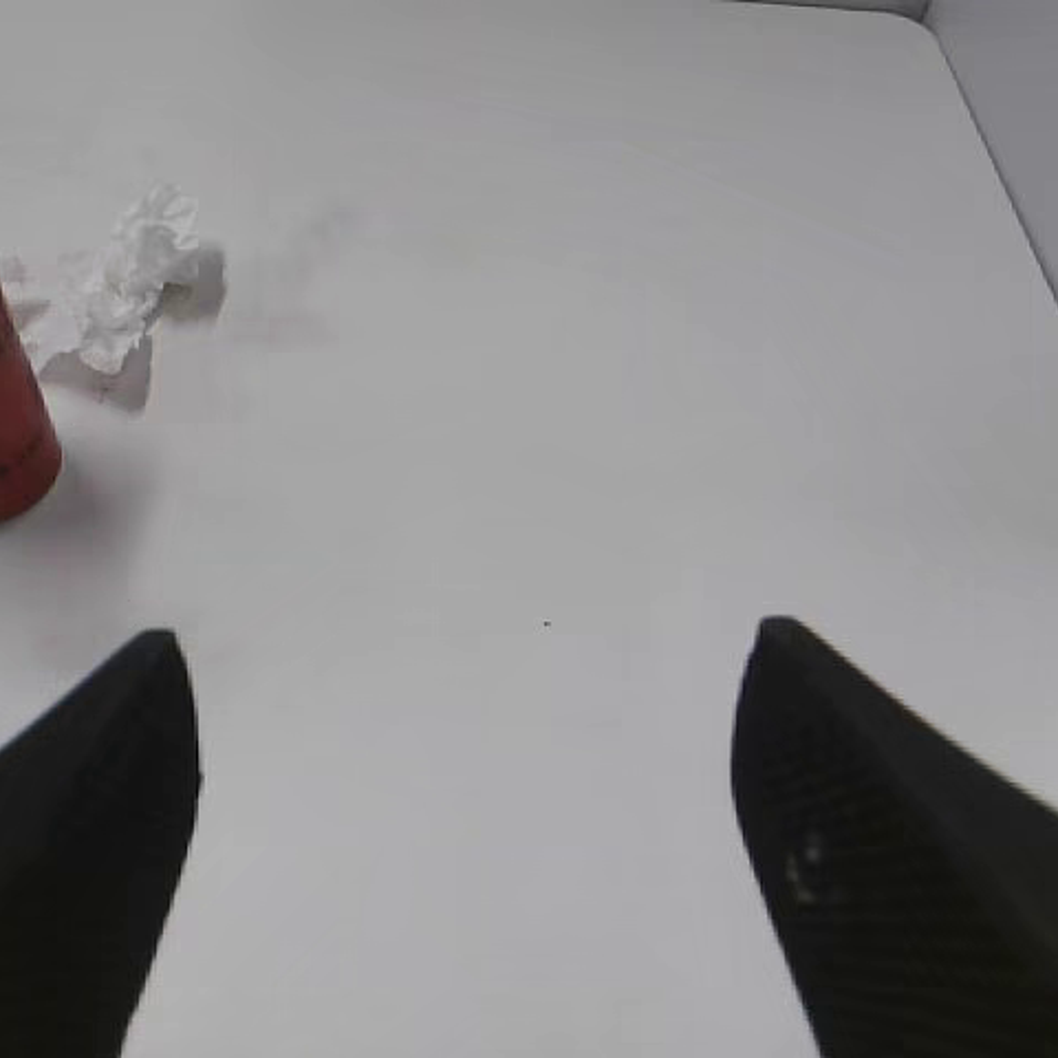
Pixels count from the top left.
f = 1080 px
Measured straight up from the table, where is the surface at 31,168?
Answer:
Its height is 0.0 centimetres.
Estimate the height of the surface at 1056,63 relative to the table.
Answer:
Its height is 5.6 centimetres.
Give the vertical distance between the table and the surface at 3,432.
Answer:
Its height is 3.9 centimetres.
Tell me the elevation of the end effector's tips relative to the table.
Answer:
The drop is 20.5 centimetres.
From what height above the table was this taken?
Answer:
It's 31.5 centimetres up.
